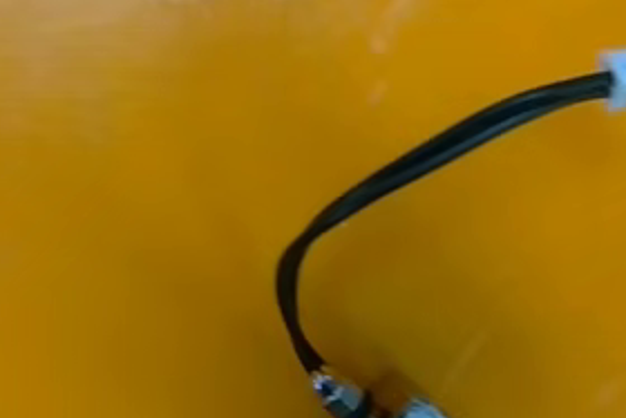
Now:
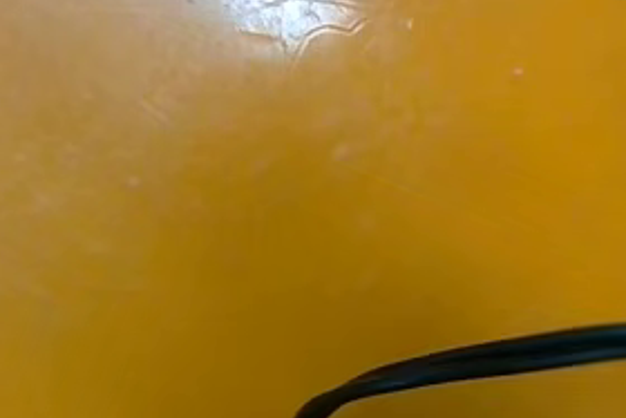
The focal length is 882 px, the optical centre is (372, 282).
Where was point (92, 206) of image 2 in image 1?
[140, 19]
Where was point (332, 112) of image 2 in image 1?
out of view
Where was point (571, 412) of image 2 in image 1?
[548, 217]
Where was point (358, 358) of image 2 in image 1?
[368, 163]
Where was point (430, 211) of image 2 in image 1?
[434, 35]
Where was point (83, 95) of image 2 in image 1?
out of view
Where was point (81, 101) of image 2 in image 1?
out of view
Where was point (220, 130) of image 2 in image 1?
out of view
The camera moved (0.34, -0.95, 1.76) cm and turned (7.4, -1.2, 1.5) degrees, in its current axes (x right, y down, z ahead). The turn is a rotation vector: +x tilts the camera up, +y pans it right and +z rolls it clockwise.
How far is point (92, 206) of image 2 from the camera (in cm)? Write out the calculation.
In image 1: (140, 19)
Lens distortion: small
Corrected for the turn = (140, 19) rotated by (-7.4, 1.2, -1.5) degrees = (161, 146)
Shift in x = 161 − 92 = 69 px
Pixels from centre = 161 − 372 = -211 px
Depth = (focal length × move right − pixels from centre × move ahead) / shift = (882 × 0.34 − (-211) × 1.76) / 69 = (299.88 − (-371.36)) / 69 = 671.24 / 69 = 9.7 cm
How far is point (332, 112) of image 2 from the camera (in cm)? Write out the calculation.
In image 1: out of view, so can't triangulate
Estimated depth ≈ 10.1 cm
